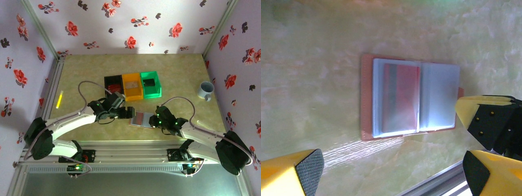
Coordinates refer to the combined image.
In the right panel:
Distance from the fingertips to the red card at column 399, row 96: 0.114 metres.
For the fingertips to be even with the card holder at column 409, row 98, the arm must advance 0.117 metres.
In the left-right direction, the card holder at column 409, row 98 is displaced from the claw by 0.021 metres right.
